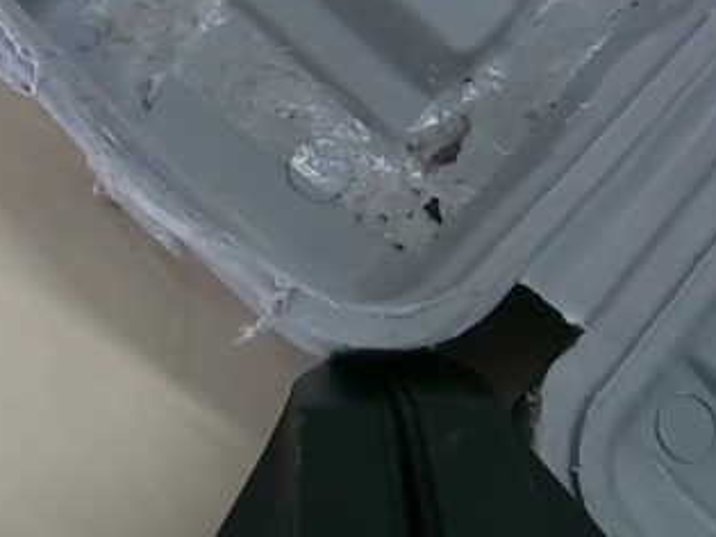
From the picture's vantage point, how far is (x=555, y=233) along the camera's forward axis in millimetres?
94

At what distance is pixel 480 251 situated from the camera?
93mm

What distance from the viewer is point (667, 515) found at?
0.324 feet

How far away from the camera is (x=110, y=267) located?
112 millimetres

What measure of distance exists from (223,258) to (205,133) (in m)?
0.022

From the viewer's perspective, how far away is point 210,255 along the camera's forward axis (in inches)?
3.49

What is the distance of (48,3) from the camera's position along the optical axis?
103 mm

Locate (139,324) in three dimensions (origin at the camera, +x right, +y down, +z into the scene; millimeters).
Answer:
(-28, 7, 111)

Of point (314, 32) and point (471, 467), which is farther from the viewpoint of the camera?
point (314, 32)

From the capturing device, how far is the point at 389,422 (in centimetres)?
7.5

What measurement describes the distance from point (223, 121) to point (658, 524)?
0.217ft

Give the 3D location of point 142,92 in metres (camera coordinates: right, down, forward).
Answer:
(-0.026, -0.020, 0.104)

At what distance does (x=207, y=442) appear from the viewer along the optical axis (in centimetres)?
10.7

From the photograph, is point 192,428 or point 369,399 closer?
point 369,399

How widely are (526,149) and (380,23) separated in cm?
2.4

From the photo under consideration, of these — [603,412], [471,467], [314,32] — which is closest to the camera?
[471,467]

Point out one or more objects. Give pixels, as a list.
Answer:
- hinge notch (508, 337)
